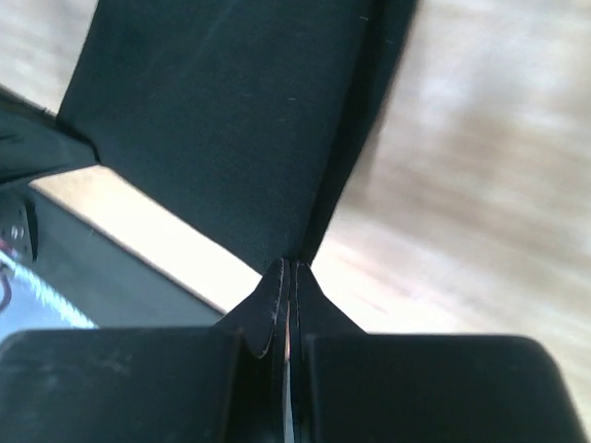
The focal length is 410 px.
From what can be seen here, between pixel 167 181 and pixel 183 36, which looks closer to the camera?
pixel 183 36

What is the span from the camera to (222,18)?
19.0 cm

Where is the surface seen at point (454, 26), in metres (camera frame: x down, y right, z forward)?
(-0.069, 0.056, 0.140)

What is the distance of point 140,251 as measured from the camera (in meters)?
0.30

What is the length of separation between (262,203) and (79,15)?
0.17m

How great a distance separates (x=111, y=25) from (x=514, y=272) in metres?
0.25

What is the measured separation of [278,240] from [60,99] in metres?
0.21

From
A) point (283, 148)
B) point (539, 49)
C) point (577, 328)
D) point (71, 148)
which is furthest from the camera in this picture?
point (71, 148)

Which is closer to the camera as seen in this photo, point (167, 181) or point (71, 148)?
point (71, 148)

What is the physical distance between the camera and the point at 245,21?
0.18 metres

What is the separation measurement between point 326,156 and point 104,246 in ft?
0.73

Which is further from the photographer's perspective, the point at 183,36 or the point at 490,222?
the point at 183,36

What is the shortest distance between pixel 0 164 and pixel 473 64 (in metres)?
0.23

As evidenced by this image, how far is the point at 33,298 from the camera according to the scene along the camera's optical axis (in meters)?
0.43

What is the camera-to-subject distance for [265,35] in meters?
0.18

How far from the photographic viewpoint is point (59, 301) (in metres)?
0.40

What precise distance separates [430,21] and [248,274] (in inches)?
6.44

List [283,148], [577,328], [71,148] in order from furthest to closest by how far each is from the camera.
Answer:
[71,148] > [283,148] > [577,328]

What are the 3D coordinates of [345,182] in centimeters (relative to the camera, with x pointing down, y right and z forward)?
(-1.8, 2.3, 18.5)

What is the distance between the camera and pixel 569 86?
0.13m

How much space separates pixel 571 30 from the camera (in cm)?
12.3

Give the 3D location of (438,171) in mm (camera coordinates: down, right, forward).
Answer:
(-20, 57, 160)

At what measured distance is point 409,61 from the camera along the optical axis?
0.15 m
